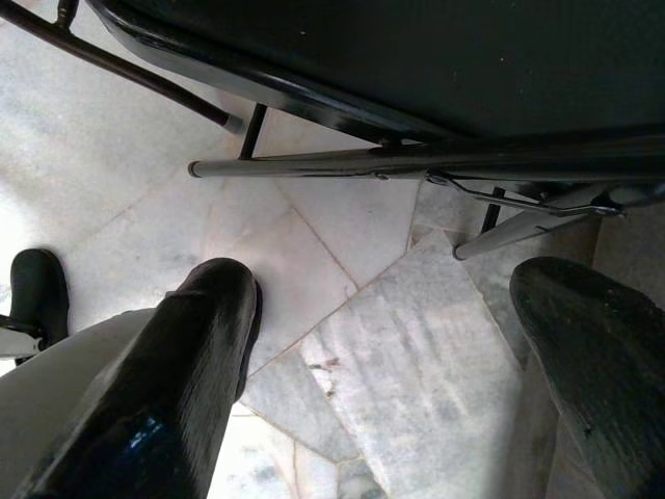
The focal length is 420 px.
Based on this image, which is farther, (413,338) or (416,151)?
(413,338)

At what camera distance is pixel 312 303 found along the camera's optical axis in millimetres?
641

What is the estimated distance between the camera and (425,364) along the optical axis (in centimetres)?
65.0

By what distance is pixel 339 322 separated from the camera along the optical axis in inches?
25.29

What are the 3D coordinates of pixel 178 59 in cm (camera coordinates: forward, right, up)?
(25.3, -9.4, 11.1)

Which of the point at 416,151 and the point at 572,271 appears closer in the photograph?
the point at 572,271

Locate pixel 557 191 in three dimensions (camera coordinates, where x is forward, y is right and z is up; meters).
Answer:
(0.244, 0.131, 0.030)

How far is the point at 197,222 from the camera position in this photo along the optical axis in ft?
2.062

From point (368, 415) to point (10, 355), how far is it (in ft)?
1.691

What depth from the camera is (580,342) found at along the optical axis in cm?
7.7

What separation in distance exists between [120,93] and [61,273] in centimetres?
28.1

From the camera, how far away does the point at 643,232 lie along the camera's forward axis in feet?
1.333

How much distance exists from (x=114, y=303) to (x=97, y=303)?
0.026 metres

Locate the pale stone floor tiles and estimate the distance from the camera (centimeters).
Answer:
(416,365), 64.9 centimeters

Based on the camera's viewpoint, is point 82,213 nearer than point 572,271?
No

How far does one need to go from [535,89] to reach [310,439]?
565 mm

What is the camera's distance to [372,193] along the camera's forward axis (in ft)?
2.125

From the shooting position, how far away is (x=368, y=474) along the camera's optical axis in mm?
644
